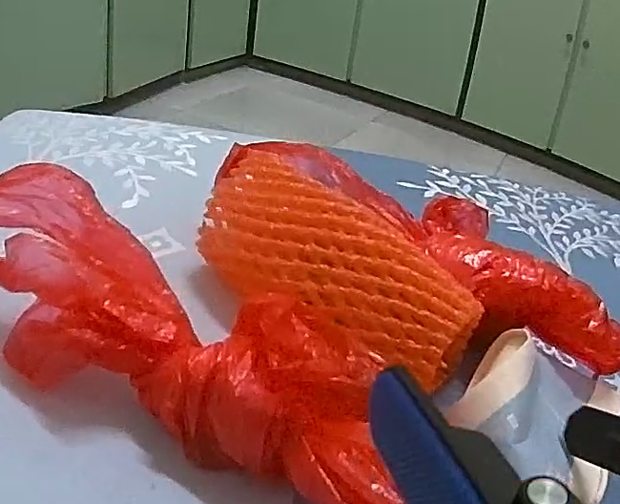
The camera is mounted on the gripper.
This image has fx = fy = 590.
> How far does the knotted red plastic bag at (x=224, y=385) lie from the point of view of this shot in centimetres?
It's about 18 centimeters away.
> Let me know the depth of the surface at (x=105, y=389). Use centimetres.
Estimated at 21 centimeters.
> quick q: the surface at (x=284, y=18) under 300 centimeters from the cam?
yes
